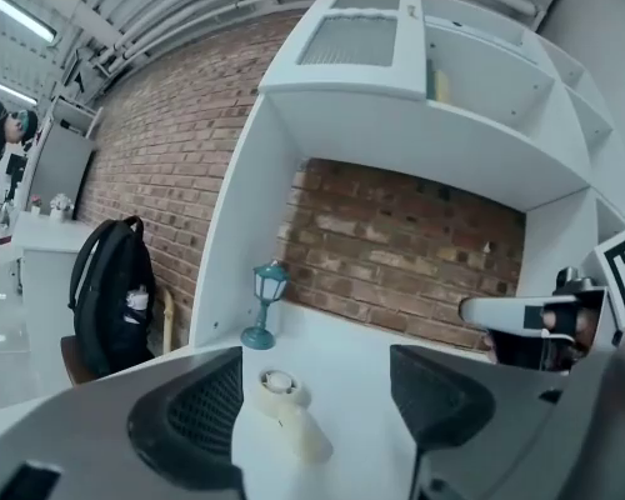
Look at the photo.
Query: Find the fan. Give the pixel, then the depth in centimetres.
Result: (280,406), 19.8 centimeters
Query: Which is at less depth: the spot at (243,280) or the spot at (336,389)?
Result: the spot at (336,389)
